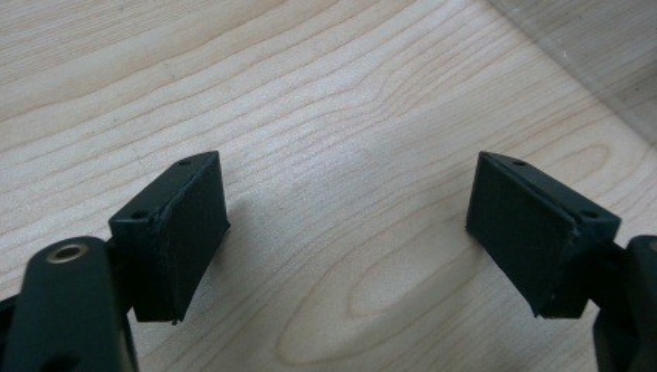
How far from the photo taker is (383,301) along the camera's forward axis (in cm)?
9.8

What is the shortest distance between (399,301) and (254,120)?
0.255 ft

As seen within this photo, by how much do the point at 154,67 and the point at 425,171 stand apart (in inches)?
4.29

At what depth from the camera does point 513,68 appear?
13.4 cm

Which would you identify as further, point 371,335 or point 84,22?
point 84,22

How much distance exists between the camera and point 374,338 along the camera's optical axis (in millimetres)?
94

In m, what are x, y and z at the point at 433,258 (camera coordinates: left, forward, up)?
(-0.032, 0.103, -0.022)

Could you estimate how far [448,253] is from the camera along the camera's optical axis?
104 millimetres

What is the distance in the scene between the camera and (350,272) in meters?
0.101

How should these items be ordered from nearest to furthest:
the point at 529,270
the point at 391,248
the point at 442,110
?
the point at 529,270
the point at 391,248
the point at 442,110

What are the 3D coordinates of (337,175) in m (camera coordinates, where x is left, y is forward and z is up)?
(-0.003, 0.113, 0.003)

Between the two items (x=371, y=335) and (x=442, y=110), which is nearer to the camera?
(x=371, y=335)

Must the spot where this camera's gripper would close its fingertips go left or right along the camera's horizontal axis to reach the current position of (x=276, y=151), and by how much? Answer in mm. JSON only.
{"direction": "left", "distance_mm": 23}

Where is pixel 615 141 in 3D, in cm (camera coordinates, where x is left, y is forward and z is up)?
(-10.5, 12.2, 1.6)

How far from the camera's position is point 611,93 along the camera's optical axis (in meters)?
0.129

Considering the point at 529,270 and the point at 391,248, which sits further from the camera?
the point at 391,248

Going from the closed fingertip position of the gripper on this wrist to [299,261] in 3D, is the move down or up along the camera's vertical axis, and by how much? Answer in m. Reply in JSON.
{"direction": "down", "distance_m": 0.027}

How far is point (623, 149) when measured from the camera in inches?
4.73

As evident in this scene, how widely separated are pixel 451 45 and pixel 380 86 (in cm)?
3.8

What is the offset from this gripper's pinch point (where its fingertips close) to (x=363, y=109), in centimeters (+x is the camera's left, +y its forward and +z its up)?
(-0.8, 1.6, 2.4)

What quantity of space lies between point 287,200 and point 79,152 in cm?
7.3

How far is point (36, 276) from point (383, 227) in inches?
3.29

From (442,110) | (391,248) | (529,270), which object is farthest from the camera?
(442,110)

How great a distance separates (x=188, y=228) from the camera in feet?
0.246

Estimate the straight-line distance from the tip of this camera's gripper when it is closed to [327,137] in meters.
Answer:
0.018

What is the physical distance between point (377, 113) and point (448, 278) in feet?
0.202

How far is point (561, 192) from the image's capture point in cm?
7.2
